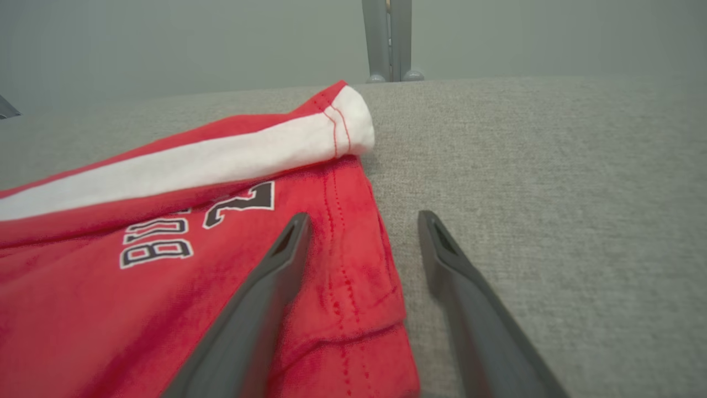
The camera sees the point at (x=341, y=212) at a depth of 108 mm.
The point at (x=326, y=372) is at a depth of 73 mm.
Looking at the point at (x=512, y=303) and the point at (x=652, y=142), the camera sits closer to the point at (x=512, y=303).
The point at (x=162, y=286) lies at roughly 86 mm from the camera.
The depth of the point at (x=307, y=303) is 84 mm.
Between the point at (x=162, y=286) and the point at (x=307, y=303), the distance is 47 mm.
